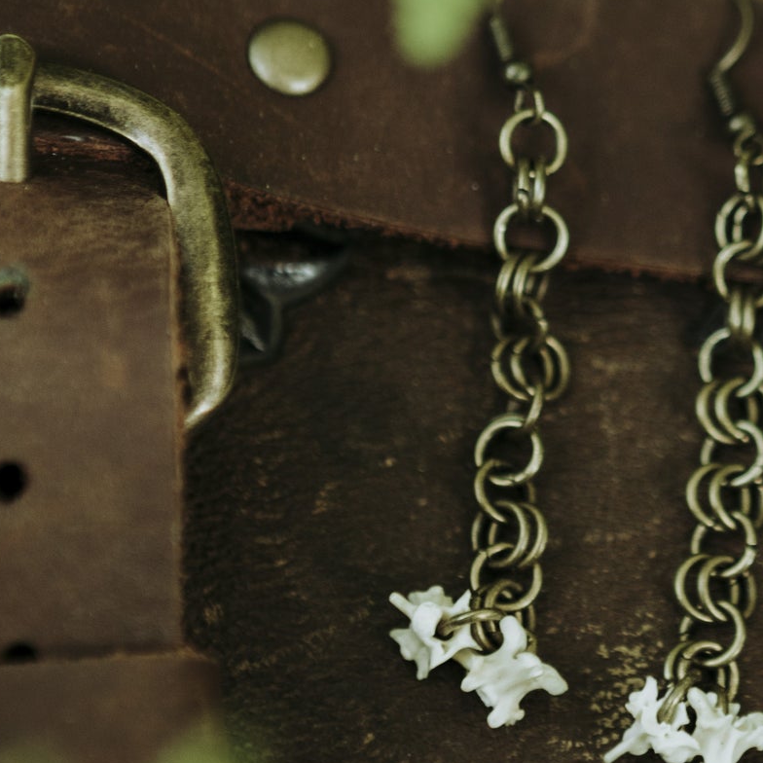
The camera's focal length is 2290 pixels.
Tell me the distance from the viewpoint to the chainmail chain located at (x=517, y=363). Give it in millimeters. 264 mm
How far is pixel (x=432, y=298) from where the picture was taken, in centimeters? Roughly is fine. 27 cm
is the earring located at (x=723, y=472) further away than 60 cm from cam no
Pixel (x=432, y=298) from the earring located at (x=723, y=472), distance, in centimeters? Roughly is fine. 4 cm
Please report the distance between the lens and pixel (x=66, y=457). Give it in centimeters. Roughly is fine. 23 cm
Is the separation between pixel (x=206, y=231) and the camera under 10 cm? no
